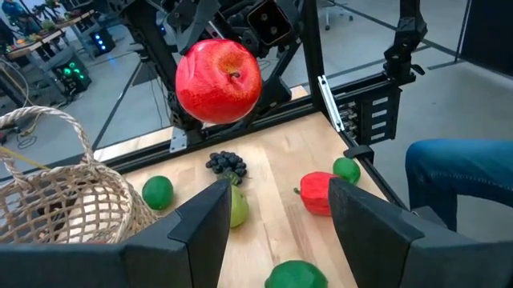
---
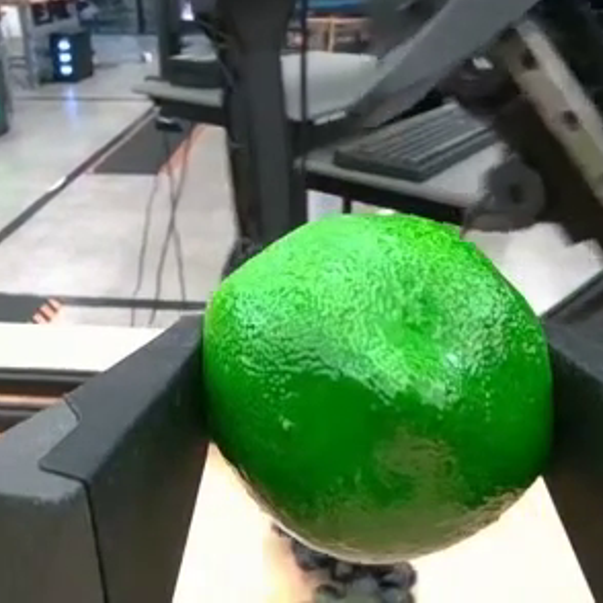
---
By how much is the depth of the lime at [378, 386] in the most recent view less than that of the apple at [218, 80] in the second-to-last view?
14.3 cm
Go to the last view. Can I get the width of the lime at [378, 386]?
4.3 cm
